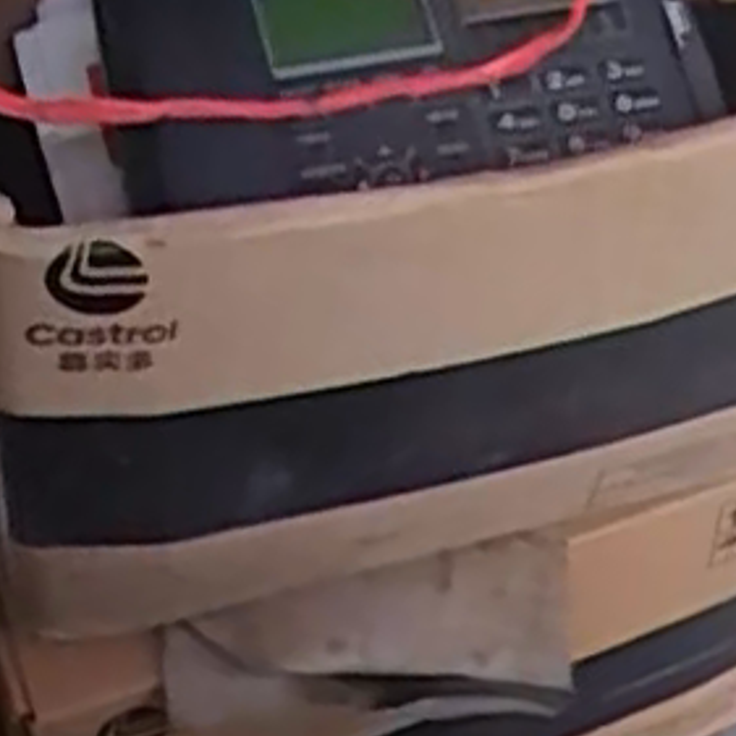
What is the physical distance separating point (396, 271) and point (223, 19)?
6.36 inches

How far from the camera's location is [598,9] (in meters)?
0.640

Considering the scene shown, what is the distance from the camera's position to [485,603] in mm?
684

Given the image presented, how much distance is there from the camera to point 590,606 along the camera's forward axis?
746 millimetres

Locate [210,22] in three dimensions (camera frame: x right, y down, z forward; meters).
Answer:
(-0.063, -0.139, 0.643)

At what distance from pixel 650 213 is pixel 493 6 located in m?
0.145

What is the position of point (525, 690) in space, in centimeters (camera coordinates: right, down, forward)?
(6.8, 13.9, 68.0)

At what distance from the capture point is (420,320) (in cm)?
56.1

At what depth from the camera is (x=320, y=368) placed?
56.4 centimetres

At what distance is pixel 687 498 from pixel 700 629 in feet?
0.367

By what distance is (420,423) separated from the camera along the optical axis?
0.601 meters

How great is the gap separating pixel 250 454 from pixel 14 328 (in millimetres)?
102

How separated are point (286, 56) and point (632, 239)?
172 millimetres

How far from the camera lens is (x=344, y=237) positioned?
1.704 ft

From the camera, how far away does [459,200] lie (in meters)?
0.525

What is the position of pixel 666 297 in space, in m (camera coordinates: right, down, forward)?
(0.112, -0.026, 0.594)

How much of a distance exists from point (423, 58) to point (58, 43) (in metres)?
0.159

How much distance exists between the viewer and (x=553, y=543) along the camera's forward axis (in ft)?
2.318
